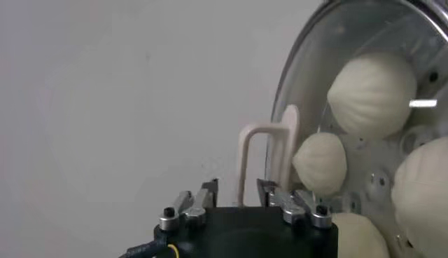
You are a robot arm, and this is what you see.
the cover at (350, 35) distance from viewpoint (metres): 0.233
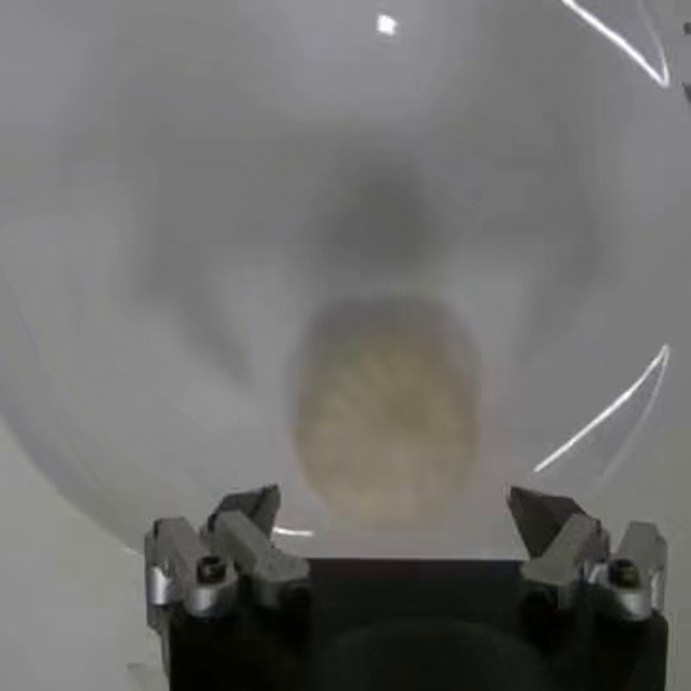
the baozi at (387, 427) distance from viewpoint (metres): 0.293
